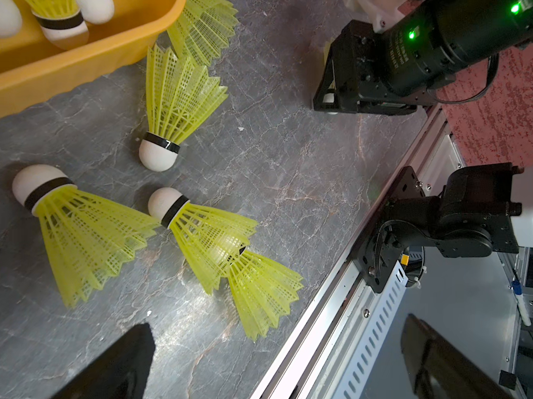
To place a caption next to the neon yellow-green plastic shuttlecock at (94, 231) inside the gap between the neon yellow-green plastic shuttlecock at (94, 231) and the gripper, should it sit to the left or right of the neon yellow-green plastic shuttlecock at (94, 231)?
right
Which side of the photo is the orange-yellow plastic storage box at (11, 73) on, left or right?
left
